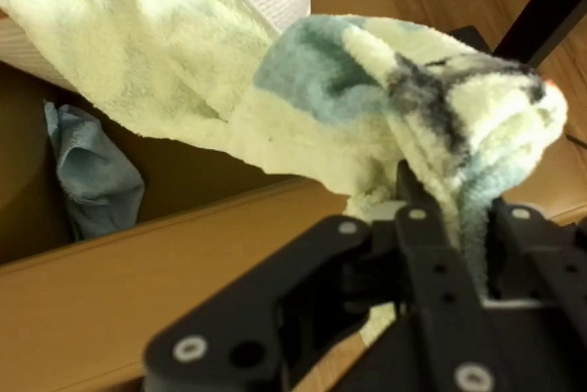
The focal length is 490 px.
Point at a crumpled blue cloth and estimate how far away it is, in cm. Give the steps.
Position in the image: (97, 172)
Edge pixels: (56, 174), (125, 154)
Apparent size = sqrt((125 - 56)**2 + (174 - 154)**2) = 72 px
Real size ~ 9.0 cm
Depth = focal length * real size / apparent size = 490 * 9.0 / 72 = 61.2 cm
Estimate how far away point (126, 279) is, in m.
0.377
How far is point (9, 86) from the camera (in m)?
0.525
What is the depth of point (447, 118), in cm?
13.7
